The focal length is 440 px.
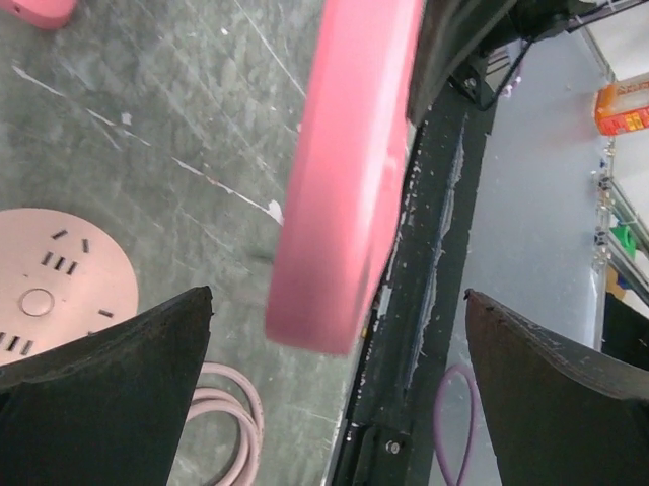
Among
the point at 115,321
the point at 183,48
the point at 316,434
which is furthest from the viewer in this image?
the point at 316,434

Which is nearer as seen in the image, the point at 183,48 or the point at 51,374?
the point at 51,374

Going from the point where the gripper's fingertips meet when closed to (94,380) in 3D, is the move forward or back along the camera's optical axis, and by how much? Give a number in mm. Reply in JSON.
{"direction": "back", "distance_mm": 63}

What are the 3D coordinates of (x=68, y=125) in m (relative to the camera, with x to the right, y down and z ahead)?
(-0.159, -0.074, 0.282)

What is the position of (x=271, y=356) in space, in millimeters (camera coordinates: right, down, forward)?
(-42, 92, 356)

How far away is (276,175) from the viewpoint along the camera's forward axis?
37.2 cm

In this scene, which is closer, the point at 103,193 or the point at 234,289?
the point at 103,193

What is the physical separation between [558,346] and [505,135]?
1.936 ft

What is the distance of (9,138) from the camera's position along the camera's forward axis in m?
0.263

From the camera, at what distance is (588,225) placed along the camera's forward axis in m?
0.780

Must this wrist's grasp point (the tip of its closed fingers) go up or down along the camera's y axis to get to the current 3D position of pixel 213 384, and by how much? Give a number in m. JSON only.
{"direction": "down", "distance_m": 0.085}

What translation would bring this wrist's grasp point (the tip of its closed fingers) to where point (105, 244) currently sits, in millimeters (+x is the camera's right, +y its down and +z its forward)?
(-131, -17, 113)

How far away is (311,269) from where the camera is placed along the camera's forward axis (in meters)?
0.142

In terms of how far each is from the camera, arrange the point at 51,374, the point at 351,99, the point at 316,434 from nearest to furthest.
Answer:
the point at 51,374 < the point at 351,99 < the point at 316,434

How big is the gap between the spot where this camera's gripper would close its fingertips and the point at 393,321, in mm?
308

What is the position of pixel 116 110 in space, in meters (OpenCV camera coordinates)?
(-0.138, -0.088, 0.300)

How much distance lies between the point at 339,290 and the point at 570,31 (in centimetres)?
90.6

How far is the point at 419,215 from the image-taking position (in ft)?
1.577

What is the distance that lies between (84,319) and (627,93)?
94.9 cm

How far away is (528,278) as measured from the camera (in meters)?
0.622

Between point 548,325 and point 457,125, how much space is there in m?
0.345

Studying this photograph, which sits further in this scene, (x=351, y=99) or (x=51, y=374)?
(x=351, y=99)

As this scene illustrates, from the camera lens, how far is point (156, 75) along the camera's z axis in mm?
318

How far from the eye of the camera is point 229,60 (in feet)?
1.162

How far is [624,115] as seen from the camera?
2.590 ft

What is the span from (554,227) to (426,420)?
412 millimetres
